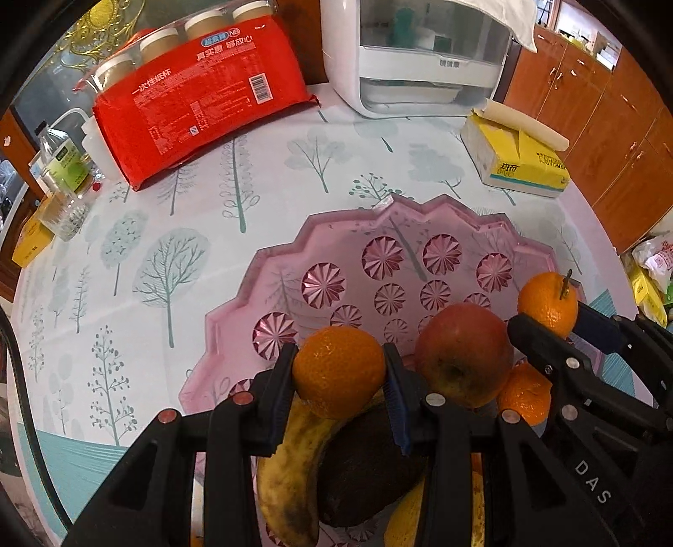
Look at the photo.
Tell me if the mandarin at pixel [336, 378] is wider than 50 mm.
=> no
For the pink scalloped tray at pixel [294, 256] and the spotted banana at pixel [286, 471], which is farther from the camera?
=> The pink scalloped tray is more distant.
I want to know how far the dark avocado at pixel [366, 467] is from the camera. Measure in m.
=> It's about 0.107 m away.
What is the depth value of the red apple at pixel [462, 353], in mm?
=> 126 mm.
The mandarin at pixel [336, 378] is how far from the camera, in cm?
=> 8.8 cm or so.
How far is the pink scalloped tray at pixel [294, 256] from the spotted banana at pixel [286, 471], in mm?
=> About 117 mm, straight-line.
